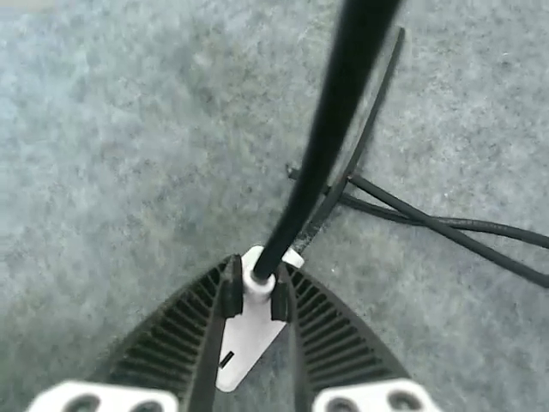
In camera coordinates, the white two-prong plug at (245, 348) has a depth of 14 centimeters.
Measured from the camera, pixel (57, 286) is 16 centimeters away.
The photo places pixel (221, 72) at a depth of 19 centimeters.
